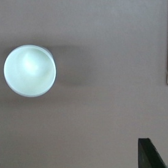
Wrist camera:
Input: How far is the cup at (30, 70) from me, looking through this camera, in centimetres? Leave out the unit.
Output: 38.0
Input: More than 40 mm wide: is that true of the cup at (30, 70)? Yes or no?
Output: Yes.
